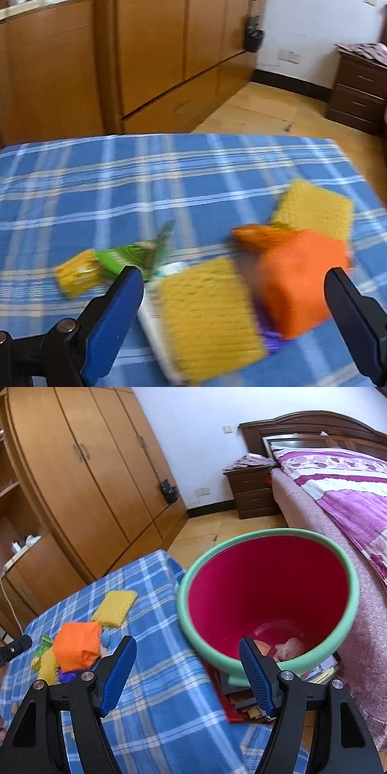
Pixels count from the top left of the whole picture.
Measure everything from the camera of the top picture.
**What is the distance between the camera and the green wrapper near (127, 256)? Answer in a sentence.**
The green wrapper near (127, 256) sits about 216mm away.

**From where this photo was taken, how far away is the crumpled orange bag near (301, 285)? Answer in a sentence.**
The depth is 159mm.

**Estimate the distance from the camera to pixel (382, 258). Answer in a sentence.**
That's 230mm.

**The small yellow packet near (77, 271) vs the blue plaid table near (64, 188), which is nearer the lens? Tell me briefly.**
The small yellow packet, it seems.

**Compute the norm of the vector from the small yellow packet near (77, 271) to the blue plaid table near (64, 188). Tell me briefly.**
approx 135mm

